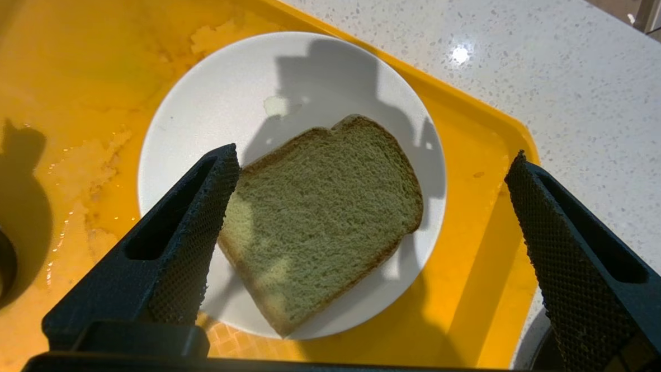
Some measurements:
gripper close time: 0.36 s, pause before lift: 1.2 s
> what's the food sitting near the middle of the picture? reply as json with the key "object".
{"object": "slice of bread"}
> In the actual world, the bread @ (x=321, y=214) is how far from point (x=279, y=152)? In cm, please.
roughly 4.7 centimeters
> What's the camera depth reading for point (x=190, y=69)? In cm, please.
roughly 22.2 centimeters
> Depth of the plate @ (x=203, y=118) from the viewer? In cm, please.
roughly 22.9 centimeters
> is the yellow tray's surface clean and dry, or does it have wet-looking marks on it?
it has wet-looking marks and smears on its left side.
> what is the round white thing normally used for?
serving or holding food
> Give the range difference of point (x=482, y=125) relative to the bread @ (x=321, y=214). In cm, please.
roughly 4.1 centimeters
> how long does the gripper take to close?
0.36 s
